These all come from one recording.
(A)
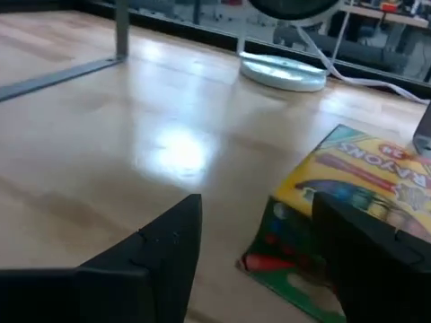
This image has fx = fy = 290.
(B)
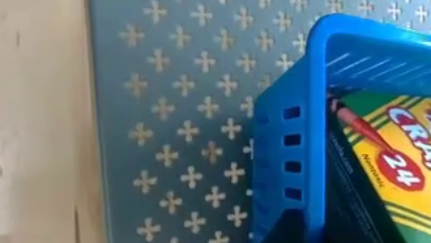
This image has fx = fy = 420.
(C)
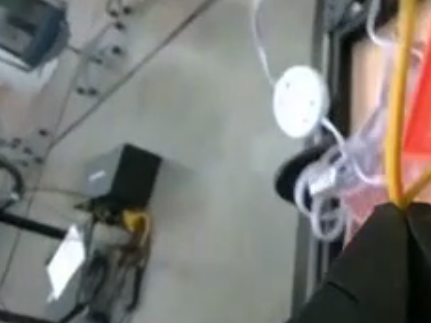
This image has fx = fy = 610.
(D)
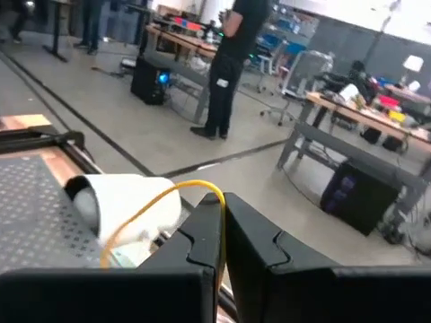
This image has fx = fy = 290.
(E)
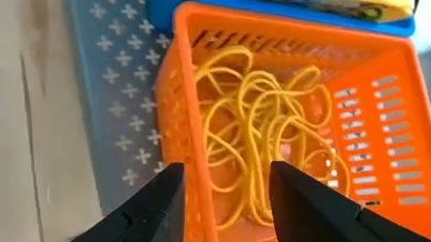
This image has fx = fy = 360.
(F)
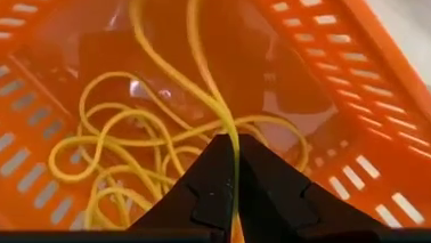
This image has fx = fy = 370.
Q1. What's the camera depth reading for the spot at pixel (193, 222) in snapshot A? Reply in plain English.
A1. I'd estimate 0.088 m.

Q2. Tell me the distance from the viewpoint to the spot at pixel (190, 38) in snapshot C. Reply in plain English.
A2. The depth is 3.834 m.

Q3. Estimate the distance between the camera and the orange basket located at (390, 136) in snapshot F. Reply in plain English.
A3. About 0.138 m from the camera.

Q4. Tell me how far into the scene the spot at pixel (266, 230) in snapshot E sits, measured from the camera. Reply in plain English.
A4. Roughly 0.198 m from the viewpoint.

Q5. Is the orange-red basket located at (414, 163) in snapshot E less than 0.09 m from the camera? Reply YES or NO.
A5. NO.

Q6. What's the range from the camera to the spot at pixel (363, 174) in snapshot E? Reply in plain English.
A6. 0.226 m.

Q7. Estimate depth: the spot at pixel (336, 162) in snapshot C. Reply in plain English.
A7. The depth is 0.474 m.

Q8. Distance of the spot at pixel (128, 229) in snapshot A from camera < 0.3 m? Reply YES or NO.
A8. YES.

